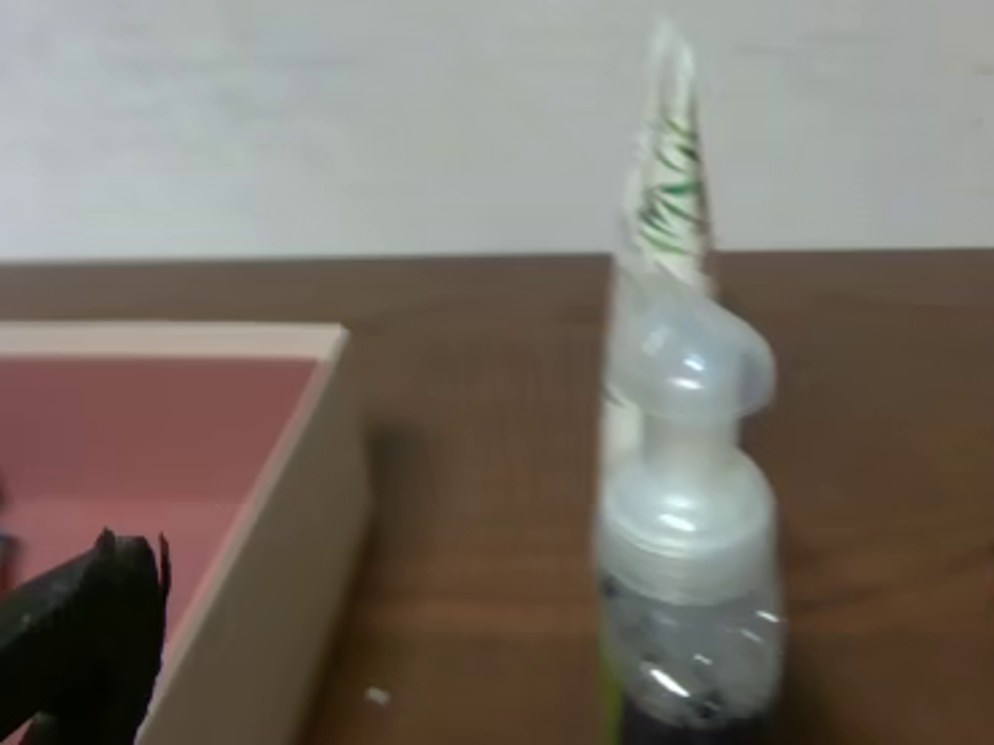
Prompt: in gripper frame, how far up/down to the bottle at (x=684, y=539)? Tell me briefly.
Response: It's 55 millimetres down in the gripper's frame.

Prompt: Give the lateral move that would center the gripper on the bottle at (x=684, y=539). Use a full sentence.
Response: Measured sideways from the fingers, the position of the bottle at (x=684, y=539) is 20 millimetres to the right.

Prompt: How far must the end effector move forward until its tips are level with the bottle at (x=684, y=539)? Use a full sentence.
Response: The forward offset of the bottle at (x=684, y=539) from the gripper's fingertips along the tool axis is 78 millimetres.

